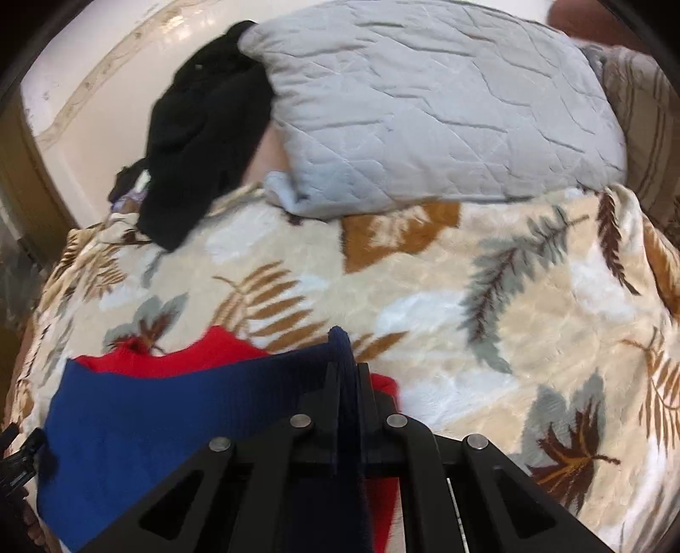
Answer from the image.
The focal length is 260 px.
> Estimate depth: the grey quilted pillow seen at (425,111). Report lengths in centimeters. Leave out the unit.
20.1
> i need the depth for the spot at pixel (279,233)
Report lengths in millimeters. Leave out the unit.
273
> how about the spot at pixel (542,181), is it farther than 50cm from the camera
no
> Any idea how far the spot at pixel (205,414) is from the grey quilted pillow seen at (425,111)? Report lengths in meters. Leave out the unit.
0.315
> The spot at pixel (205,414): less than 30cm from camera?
yes
